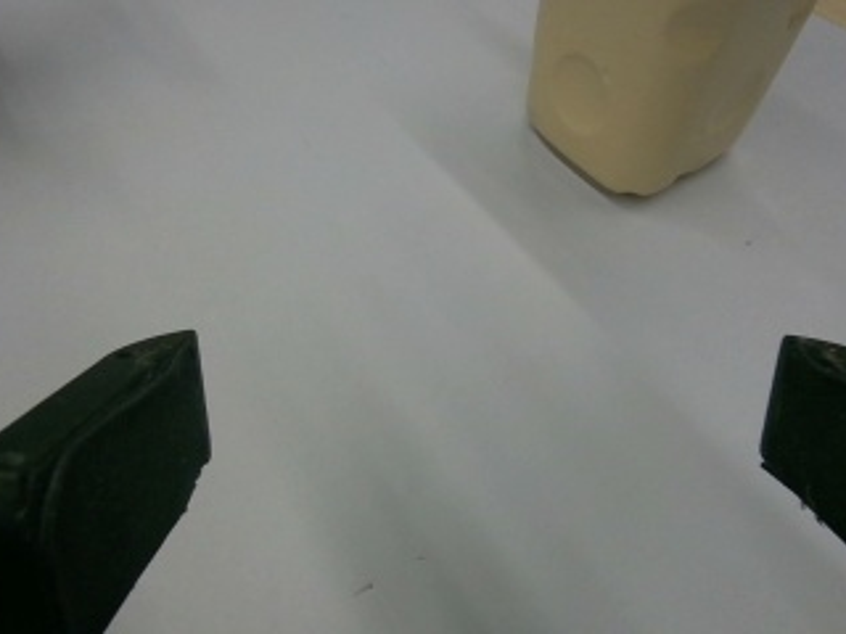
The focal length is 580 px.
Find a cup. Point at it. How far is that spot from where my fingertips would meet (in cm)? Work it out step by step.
Where the fingertips would meet: at (480, 349), depth ≈ 11.2 cm
Cup: at (656, 85), depth ≈ 20.3 cm
Ahead = object depth − fingertip depth = 20.3 − 11.2 = 9.1 cm
Right of the fingertips ≈ 7.0 cm
Down from the fingertips ≈ -8.8 cm
Straight-line distance = √(ahead² + right² + down²) = √(9.1² + 7.0² + (-8.8)²) = 14.5 cm
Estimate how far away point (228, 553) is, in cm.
18.2
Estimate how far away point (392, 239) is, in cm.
24.9
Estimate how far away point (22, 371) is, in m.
0.217
